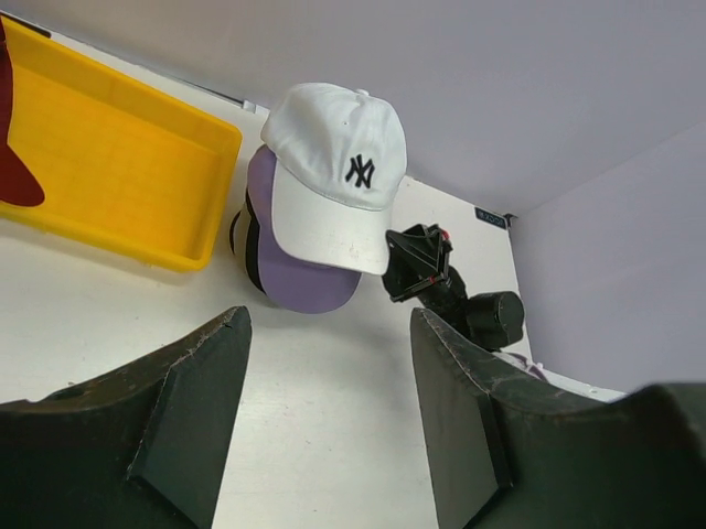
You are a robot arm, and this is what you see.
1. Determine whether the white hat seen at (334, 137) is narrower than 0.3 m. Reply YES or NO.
YES.
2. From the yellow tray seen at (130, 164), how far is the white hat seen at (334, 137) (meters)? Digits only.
0.323
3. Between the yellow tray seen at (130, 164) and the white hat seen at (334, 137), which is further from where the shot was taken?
yellow tray
